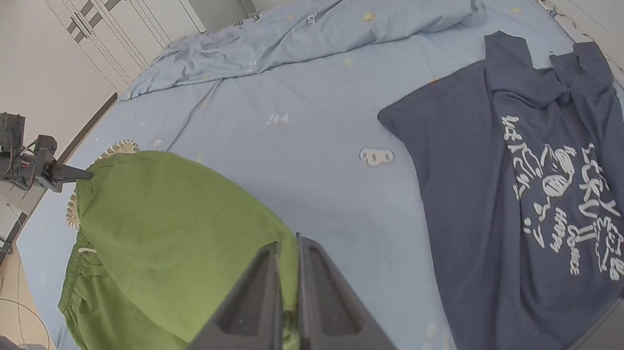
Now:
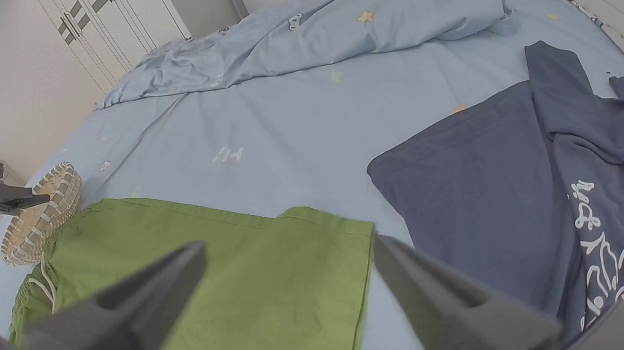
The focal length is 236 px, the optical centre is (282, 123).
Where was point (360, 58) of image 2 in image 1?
[365, 47]
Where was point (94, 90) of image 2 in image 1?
[105, 86]
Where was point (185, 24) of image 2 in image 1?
[200, 20]
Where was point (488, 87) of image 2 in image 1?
[455, 65]
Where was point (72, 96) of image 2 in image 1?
[82, 93]
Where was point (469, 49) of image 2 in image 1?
[445, 39]
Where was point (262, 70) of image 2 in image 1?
[289, 58]
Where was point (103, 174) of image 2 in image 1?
[159, 148]
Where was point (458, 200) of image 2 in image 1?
[431, 127]
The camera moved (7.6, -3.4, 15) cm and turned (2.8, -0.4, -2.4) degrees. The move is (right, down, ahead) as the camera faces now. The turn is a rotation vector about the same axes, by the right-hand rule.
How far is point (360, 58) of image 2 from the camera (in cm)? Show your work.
In image 1: (365, 47)
Lens distortion: small
Corrected for the turn = (365, 47) rotated by (-2.8, 0.4, 2.4) degrees = (369, 63)
Parallax in x = 369 - 360 = 9 px, too small to triangulate
Depth: about 42.8 cm
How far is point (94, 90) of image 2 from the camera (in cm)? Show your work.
In image 1: (105, 86)
Lens distortion: too large to triangulate
Depth: about 203.9 cm
